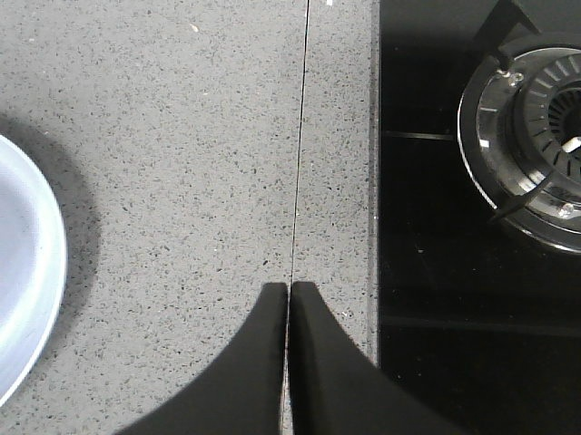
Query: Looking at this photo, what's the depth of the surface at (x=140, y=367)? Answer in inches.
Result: about 11.3 in
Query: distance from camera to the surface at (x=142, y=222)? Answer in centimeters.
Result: about 31.8 cm
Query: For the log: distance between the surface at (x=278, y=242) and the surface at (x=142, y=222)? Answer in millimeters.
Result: about 96 mm
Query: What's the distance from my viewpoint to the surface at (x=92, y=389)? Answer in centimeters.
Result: about 28.1 cm
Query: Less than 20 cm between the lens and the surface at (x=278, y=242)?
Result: nope
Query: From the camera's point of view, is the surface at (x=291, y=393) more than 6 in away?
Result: nope
